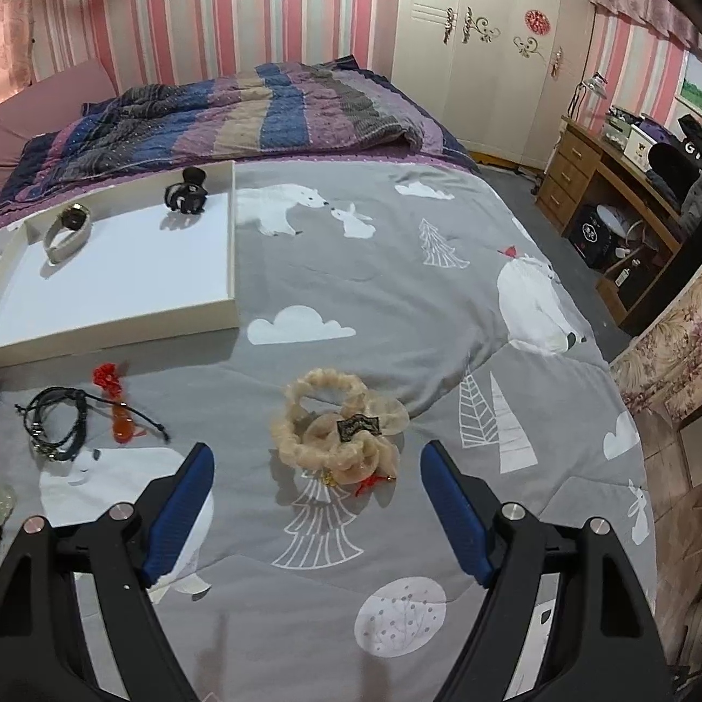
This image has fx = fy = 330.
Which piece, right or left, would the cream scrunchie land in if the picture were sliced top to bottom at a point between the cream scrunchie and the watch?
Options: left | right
right
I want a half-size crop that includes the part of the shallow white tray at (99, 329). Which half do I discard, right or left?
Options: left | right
right
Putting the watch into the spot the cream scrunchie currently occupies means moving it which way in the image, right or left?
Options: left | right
right
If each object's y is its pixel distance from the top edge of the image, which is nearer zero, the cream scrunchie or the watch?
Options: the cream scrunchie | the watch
the watch
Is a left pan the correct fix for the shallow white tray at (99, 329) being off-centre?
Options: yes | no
yes
